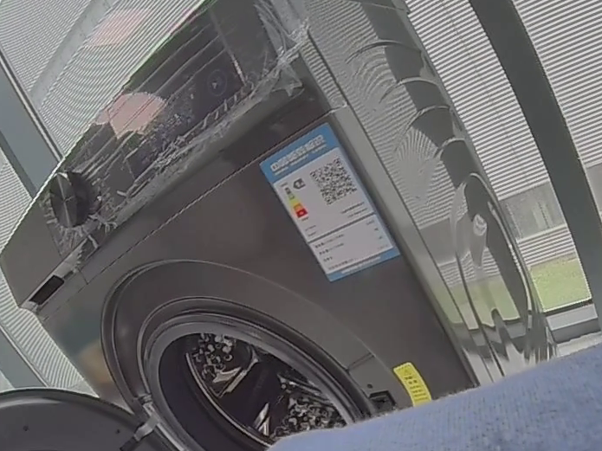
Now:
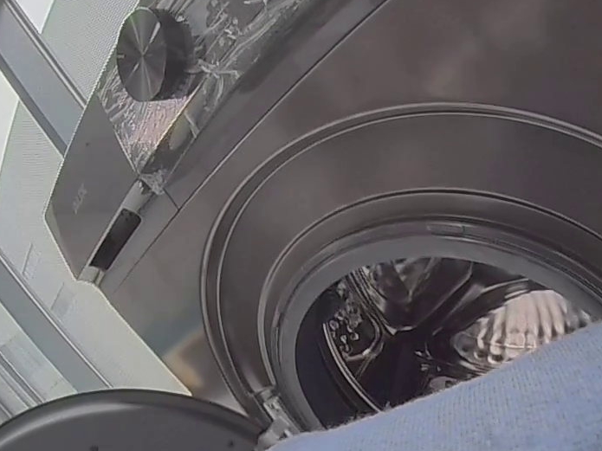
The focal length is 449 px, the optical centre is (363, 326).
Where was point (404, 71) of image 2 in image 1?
[198, 243]
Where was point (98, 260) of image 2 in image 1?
[35, 299]
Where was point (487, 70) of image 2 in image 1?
[235, 251]
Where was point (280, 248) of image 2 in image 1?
[147, 314]
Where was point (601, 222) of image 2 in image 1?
[303, 330]
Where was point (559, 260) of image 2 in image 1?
[286, 346]
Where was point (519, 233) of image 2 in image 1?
[265, 329]
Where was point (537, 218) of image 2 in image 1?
[273, 323]
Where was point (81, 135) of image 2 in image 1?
[27, 220]
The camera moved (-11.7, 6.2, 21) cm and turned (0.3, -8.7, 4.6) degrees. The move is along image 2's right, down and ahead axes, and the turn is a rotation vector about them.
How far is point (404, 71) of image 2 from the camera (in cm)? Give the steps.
In image 1: (198, 243)
Lens distortion: too large to triangulate
Depth by eye ≈ 20.4 cm
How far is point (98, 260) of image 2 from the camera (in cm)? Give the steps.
In image 1: (35, 299)
Lens distortion: too large to triangulate
Depth by eye ≈ 40.7 cm
